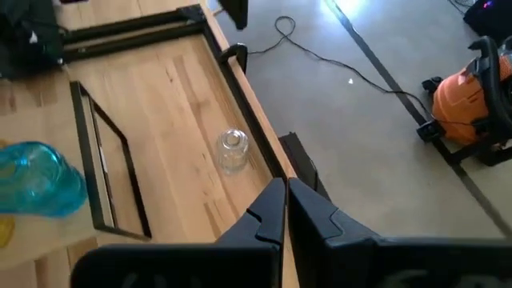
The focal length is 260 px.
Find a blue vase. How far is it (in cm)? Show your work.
Position in the image: (43, 191)
Opposite edges: (43, 143), (43, 215)
Span in pixels = 215 - 143 = 72 px
True span ~ 7.2 cm
Depth = focal length * true span / span in pixels = 260 * 7.2 / 72 = 26.0 cm
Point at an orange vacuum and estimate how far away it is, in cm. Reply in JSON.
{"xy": [472, 96], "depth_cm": 134.9}
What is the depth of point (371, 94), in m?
1.723
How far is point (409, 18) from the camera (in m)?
2.110
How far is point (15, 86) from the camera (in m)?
0.518
